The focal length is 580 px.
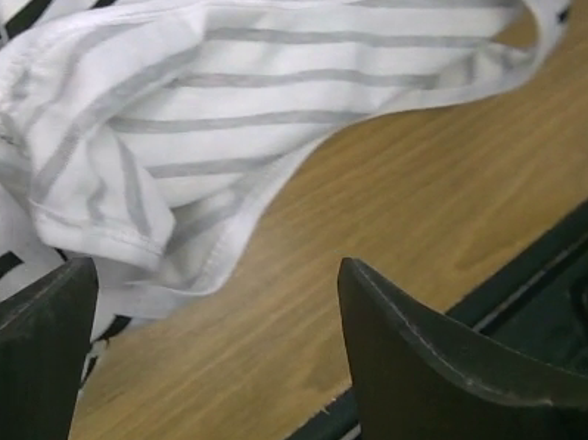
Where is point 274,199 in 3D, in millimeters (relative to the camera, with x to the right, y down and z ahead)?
(-9, -9, 262)

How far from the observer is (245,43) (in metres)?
0.223

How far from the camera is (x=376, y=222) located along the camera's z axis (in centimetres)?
29.2

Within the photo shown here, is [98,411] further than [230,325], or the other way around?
[230,325]

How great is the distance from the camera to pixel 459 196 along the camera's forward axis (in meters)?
0.322

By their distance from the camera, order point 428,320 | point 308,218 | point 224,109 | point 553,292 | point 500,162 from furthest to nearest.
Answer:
point 553,292 > point 500,162 > point 308,218 > point 224,109 > point 428,320

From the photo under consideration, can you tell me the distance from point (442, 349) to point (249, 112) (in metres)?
0.150

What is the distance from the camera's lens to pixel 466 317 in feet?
1.075

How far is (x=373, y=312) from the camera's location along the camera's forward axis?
0.118 m

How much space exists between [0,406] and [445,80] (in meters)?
0.248

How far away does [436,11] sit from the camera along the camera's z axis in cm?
26.6

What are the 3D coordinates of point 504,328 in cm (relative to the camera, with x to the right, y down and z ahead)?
(12.0, 6.2, 34.3)

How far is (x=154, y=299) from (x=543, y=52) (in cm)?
19.5

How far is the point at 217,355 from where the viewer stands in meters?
0.246

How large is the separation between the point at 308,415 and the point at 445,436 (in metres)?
0.201

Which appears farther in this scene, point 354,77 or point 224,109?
point 354,77

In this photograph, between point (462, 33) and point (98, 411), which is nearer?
point (98, 411)

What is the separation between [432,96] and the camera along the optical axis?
11.31 inches

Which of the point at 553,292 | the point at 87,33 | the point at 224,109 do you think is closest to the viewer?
the point at 87,33

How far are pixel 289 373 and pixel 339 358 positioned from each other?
2.8cm

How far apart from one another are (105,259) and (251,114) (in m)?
0.087

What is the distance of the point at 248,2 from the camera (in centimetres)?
21.6

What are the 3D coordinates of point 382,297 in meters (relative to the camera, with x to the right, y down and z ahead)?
(0.017, 0.015, 0.116)
